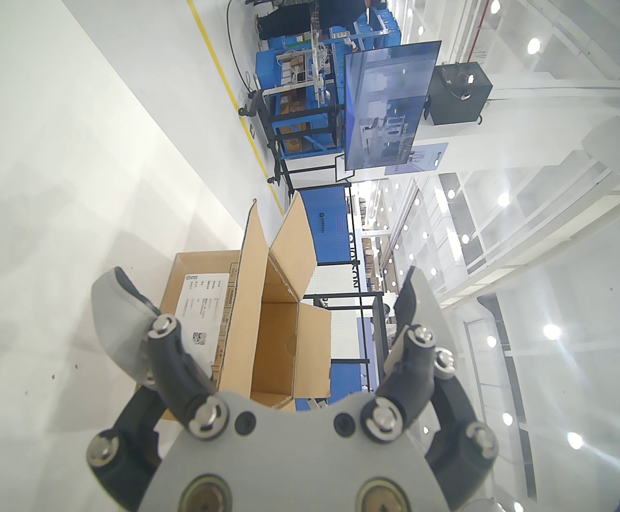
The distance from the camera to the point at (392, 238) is 6.05 m.
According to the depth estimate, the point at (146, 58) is 1.12 m from the camera.
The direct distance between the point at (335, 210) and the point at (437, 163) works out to 1.68 m.
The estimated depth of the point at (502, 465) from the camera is 3.88 m.
